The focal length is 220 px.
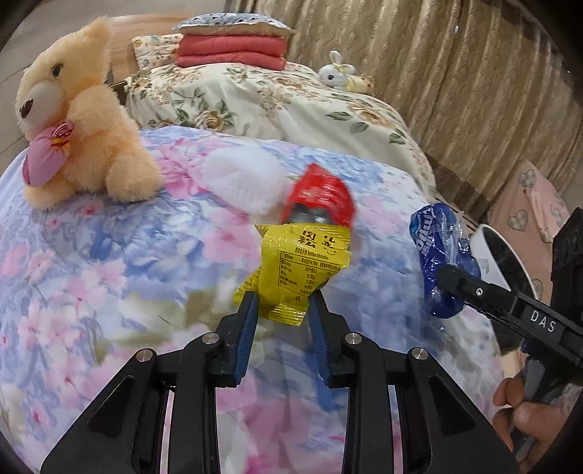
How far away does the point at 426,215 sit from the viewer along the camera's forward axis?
0.531ft

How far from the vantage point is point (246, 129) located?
0.712 m

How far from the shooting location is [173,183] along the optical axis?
0.711 ft

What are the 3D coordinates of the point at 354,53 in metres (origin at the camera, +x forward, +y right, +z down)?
(1.178, 0.551, -1.389)

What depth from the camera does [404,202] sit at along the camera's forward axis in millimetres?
291

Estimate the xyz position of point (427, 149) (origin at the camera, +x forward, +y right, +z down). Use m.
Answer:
(1.416, 1.176, -0.722)

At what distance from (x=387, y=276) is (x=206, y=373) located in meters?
0.178

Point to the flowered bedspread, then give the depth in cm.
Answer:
[90, 262], 13.5 cm

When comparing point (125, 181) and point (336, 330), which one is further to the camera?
point (125, 181)

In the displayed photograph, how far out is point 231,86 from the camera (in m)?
0.675

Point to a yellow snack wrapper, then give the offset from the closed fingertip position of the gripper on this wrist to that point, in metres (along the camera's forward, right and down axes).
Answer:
(302, 262), offset (-0.020, 0.011, -0.023)

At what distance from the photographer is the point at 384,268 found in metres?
0.196

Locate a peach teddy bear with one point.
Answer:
[84,120]

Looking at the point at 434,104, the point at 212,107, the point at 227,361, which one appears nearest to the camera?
the point at 227,361

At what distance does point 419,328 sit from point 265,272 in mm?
148

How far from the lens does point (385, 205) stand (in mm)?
271

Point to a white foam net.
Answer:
(241, 182)

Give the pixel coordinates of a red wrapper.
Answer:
(320, 195)

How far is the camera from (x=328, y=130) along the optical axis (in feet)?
2.111

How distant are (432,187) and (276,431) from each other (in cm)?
80.6

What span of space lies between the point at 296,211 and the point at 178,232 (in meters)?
0.101

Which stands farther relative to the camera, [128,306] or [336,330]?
[128,306]
